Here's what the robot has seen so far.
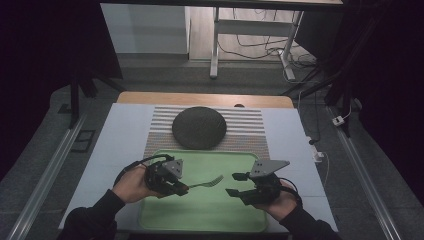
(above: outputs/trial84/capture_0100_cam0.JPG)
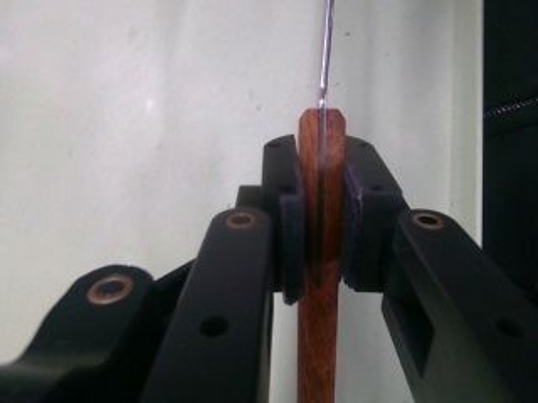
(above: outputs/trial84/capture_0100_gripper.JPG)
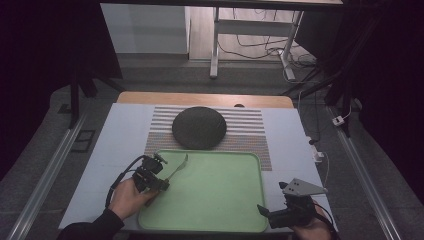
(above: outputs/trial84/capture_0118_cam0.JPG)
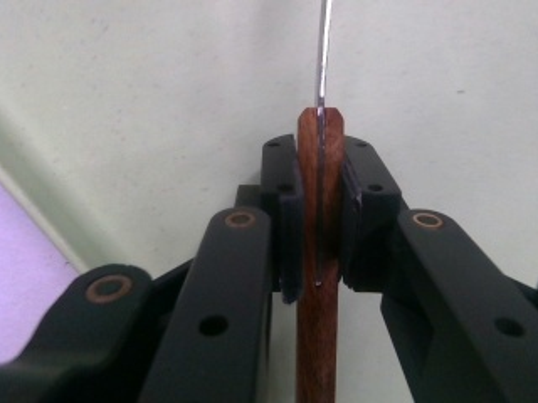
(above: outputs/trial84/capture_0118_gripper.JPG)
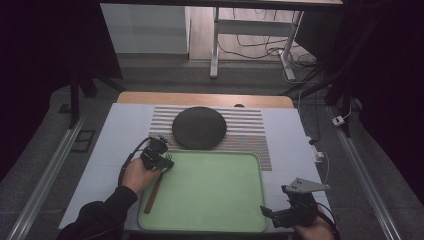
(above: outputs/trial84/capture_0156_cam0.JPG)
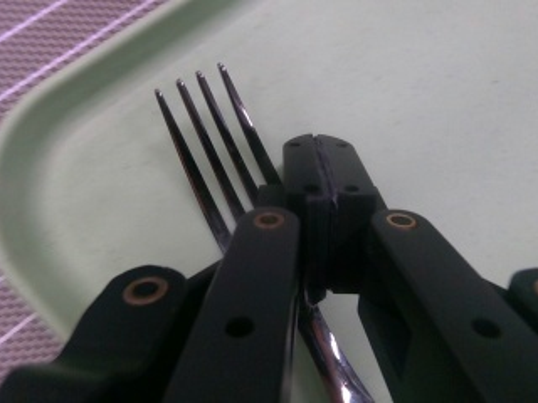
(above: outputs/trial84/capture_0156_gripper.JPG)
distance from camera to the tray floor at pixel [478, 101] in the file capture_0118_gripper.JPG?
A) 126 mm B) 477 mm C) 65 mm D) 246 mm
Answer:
A)
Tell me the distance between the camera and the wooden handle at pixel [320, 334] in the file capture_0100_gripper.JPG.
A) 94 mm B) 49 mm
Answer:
A)
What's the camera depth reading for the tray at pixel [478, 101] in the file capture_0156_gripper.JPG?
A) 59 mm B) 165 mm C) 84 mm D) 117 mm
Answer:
D)
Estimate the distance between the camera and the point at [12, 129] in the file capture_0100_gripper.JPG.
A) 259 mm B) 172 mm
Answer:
B)
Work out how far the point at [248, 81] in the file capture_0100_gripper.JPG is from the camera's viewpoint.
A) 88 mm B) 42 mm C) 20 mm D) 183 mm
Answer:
D)
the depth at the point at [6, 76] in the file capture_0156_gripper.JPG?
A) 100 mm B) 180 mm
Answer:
A)
